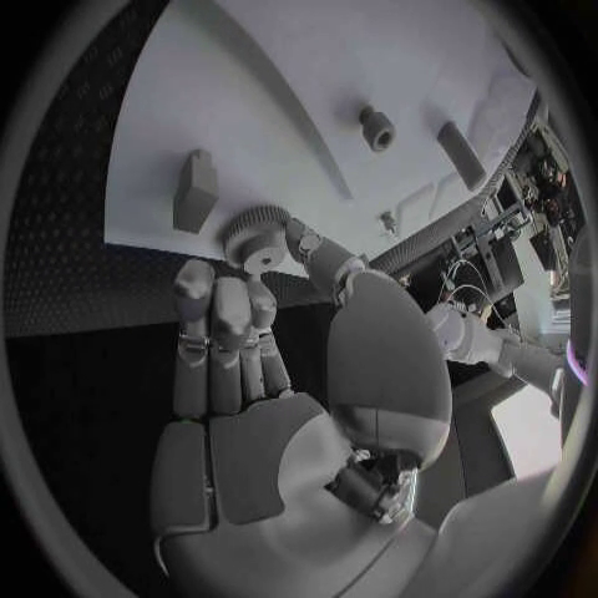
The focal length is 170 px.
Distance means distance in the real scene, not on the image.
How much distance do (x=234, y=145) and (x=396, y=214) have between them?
20.2 cm

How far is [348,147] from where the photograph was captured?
0.235 feet

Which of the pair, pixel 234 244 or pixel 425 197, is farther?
pixel 425 197

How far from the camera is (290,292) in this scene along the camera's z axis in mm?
321

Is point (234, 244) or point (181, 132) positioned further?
point (234, 244)

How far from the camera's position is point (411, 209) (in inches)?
6.66

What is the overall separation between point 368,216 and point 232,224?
14.4cm

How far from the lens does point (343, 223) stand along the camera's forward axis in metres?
0.17

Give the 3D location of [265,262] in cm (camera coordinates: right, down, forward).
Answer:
(-2.2, -2.3, 13.2)

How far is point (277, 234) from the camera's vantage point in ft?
0.38

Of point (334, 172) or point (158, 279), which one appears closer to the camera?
point (334, 172)

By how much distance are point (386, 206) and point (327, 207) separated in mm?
83

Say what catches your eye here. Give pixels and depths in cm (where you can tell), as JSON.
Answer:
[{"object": "small toothed gear", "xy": [254, 236], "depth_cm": 11.1}, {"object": "small block", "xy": [194, 188], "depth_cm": 4.9}, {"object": "board", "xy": [287, 76]}]

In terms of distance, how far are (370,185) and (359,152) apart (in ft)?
0.12

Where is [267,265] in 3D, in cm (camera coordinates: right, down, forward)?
(-2.2, -2.1, 13.4)

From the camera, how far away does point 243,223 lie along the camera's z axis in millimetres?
103

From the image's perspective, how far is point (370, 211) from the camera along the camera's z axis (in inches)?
6.32

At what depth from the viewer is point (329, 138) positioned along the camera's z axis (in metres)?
0.07
